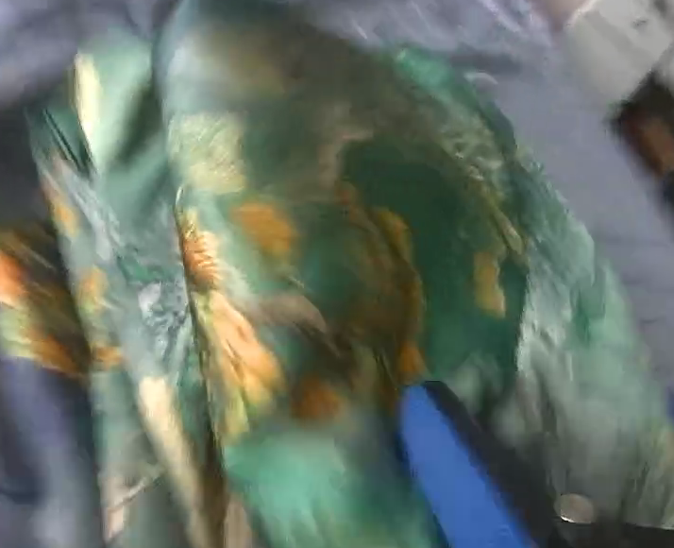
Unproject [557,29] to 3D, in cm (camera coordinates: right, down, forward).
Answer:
(69.3, -68.4, 154.6)

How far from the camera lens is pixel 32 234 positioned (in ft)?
0.621

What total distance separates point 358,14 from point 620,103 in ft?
5.108

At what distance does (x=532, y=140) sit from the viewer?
0.590 m

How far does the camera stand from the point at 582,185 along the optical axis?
1.948 feet

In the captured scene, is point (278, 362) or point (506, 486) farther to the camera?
point (278, 362)

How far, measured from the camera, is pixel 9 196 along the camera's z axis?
0.628 feet

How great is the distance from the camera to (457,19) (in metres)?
0.799

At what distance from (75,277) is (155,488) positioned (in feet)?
0.270

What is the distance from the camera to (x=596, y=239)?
1.681ft

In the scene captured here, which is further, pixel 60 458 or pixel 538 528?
pixel 60 458

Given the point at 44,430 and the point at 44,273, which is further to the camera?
the point at 44,273

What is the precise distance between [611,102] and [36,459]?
1.997 metres

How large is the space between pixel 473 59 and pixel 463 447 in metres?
0.673

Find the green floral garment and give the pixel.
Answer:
(307,357)

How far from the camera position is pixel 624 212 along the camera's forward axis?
2.061ft

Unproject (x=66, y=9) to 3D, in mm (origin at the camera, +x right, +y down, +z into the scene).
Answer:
(-154, -158, 294)

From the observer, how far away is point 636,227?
2.028 feet
